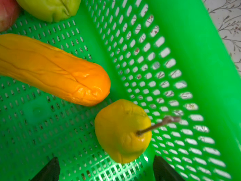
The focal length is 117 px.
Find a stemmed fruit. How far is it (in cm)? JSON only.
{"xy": [121, 131], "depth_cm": 9.1}
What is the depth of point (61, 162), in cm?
13.5
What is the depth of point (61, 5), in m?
0.114
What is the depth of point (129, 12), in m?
0.091
